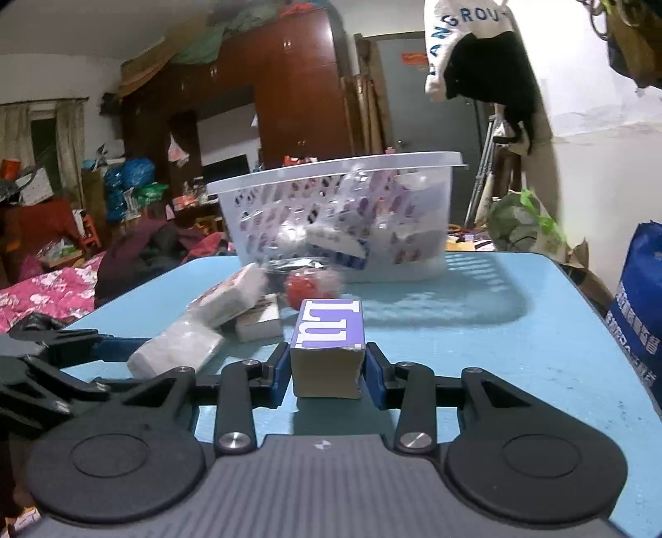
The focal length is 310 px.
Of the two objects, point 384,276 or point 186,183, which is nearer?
point 384,276

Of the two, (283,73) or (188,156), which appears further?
(188,156)

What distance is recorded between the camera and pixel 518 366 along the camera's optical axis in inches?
6.50

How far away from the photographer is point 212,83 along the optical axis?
2338mm

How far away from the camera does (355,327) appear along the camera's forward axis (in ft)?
0.445

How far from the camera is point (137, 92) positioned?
257.4 cm

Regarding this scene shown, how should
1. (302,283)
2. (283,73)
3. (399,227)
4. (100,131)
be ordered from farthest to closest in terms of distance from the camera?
(100,131)
(283,73)
(399,227)
(302,283)

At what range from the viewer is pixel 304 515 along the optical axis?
0.132 ft

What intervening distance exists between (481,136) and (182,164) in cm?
298.5

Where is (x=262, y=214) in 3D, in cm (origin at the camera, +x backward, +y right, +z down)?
(-31.5, -6.9, -6.8)

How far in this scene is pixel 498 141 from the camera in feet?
3.798

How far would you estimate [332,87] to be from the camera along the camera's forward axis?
210.3 centimetres

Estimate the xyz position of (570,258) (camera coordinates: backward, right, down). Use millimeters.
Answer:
(-751, 756, -66)

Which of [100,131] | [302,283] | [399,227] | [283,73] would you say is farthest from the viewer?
[100,131]

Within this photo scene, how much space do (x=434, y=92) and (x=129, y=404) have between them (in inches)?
51.01

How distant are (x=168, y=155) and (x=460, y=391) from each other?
3466 mm

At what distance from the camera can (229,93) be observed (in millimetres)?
2376

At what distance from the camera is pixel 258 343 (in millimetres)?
238

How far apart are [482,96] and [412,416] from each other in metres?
1.315

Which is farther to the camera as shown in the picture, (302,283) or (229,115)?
(229,115)

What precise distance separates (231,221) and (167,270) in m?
0.764

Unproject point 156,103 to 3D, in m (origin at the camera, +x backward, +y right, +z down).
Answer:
(-2.571, -1.861, -1.906)

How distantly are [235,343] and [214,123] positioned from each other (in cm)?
341.1
